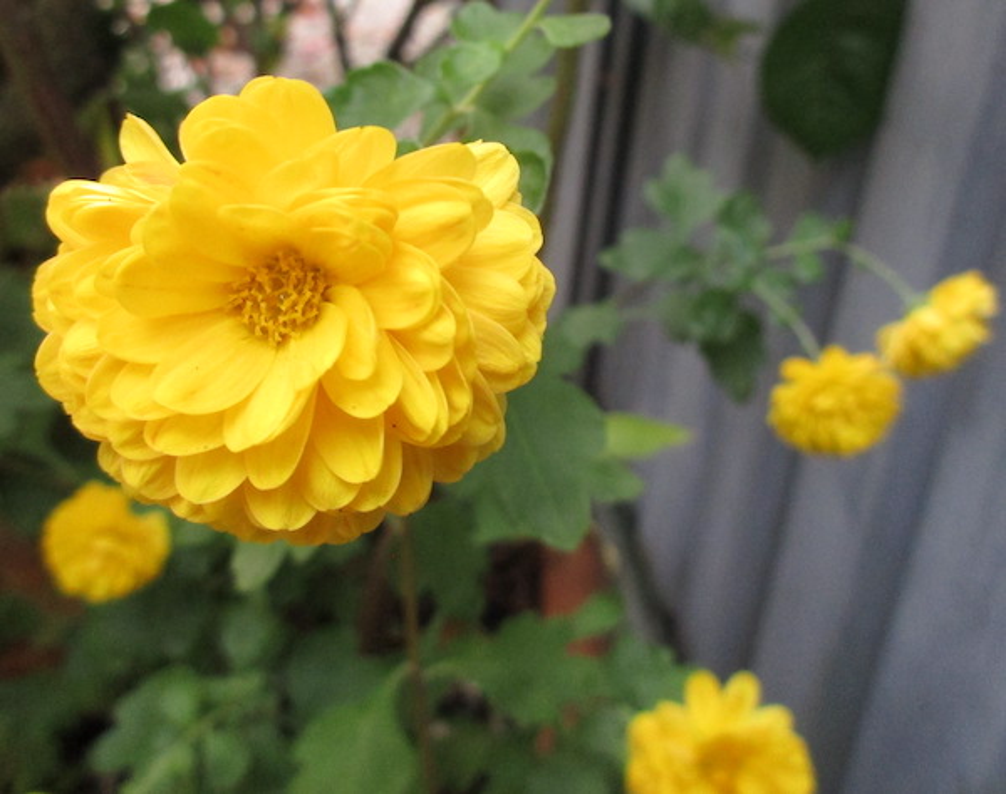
- If you measured from the camera, how much farther would the yellow flower bud cluster at (871, 379) be than the yellow petal at (212, 369) (inches)?
- 3.2 in.
- Give me the range from the camera to the green leaf at (539, 468). Report lengths in inches.
- 8.0 in.
- How far from the camera would you say pixel (914, 617) is (inches)?
- 10.4 in.
- What's the depth to pixel (949, 143) (inches)?
- 9.9 in.
- How far apart, point to point, are the yellow petal at (212, 369) and the green leaf at (539, 468) (inches)?
- 2.4 in.
- Can you tell how far pixel (976, 198) is from the camera (inches)?
- 9.6 in.
- Estimate the distance between the camera and pixel (279, 488). Report lengths in inches.
- 6.6 in.
